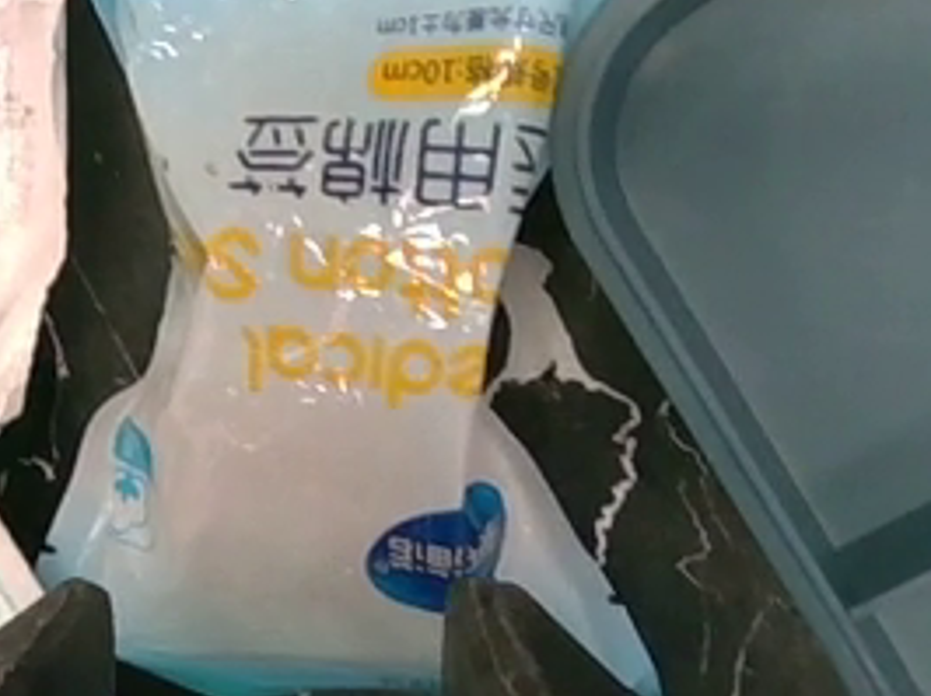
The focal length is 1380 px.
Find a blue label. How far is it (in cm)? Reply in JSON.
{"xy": [428, 550], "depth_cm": 16.5}
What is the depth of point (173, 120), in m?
0.17
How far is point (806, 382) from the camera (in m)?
0.18
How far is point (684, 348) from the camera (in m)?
0.16
